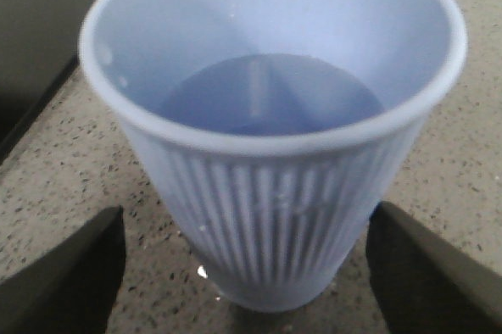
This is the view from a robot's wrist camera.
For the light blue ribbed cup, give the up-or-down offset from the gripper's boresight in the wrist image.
up 2.5 centimeters

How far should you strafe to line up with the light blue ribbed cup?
right 0.3 centimeters

